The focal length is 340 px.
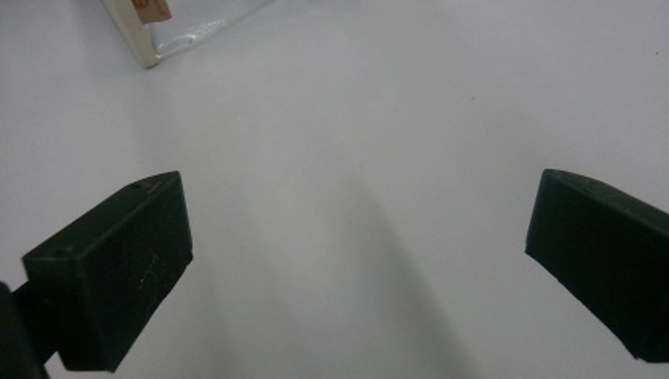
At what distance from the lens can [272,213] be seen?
0.589 ft

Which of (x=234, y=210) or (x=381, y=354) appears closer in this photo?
(x=381, y=354)

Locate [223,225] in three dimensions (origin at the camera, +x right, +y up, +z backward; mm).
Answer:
(-58, -19, -178)

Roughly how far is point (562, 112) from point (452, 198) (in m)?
0.088

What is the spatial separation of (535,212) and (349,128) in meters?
0.127

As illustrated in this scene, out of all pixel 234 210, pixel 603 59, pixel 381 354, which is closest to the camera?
pixel 381 354

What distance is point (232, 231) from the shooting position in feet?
0.579

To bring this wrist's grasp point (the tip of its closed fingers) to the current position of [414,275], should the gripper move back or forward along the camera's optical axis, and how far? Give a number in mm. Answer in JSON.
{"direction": "forward", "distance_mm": 51}

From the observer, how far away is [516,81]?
0.207 metres

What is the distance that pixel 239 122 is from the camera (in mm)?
205

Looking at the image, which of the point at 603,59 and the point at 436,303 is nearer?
the point at 436,303

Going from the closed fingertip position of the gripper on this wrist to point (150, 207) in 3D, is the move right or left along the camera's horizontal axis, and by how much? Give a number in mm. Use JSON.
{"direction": "left", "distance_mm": 47}

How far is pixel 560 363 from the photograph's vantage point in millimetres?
145

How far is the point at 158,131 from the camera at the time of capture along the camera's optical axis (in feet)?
0.671

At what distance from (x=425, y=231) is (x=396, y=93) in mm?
87

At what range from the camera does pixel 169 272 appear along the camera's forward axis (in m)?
0.078

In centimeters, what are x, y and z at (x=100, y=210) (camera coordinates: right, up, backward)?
(-4.7, -0.4, -6.8)

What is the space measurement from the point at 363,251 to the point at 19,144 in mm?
215

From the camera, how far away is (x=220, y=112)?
208 millimetres

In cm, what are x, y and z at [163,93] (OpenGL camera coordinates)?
(-10.8, 6.0, -21.6)

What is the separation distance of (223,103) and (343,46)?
0.086 m

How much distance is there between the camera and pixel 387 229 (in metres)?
0.173

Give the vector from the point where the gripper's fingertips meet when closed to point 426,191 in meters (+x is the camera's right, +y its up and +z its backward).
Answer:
(0.040, 0.005, -0.068)

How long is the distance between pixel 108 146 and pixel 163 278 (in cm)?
16.5

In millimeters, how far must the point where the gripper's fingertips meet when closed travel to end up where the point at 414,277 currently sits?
68

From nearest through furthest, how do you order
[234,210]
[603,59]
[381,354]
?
[381,354]
[234,210]
[603,59]

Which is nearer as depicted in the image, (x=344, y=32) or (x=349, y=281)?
(x=349, y=281)
